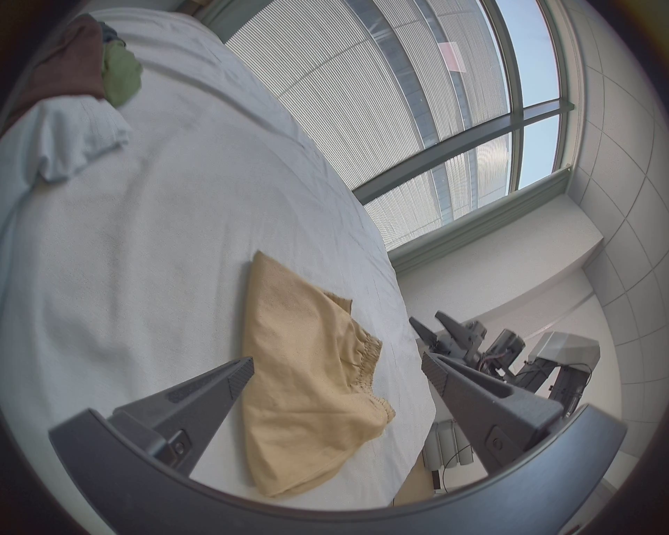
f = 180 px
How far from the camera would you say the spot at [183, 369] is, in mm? Estimated at 105 millimeters.
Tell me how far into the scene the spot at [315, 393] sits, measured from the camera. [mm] Its depth is about 146 millimeters.
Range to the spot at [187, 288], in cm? Roughly 13.6 centimeters from the viewpoint.
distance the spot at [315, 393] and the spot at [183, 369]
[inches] approx 4.6 inches
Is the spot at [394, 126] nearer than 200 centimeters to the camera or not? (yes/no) Yes.
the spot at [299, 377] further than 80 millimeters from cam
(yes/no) Yes.
